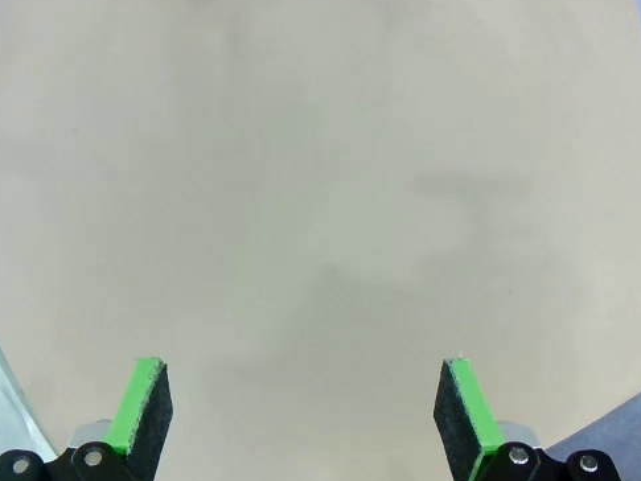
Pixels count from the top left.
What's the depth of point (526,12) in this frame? Point (526,12) sits 31.2cm from the camera.
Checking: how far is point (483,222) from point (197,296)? In the real scene, point (483,222) and point (197,296) are separated by 21.0cm, point to point.
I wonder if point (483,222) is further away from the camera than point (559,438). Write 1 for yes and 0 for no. 0
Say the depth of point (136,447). Point (136,447) sits 9.6cm from the camera.
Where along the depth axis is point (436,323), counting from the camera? Point (436,323) lies at roughly 34.7cm from the camera.
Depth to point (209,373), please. The depth of point (209,373) is 32.5cm.
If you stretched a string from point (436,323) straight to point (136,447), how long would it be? Between point (436,323) and point (136,447), the distance is 28.3cm.
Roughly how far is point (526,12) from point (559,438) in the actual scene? distance from point (526,12) to point (559,438) is roughly 38.4cm
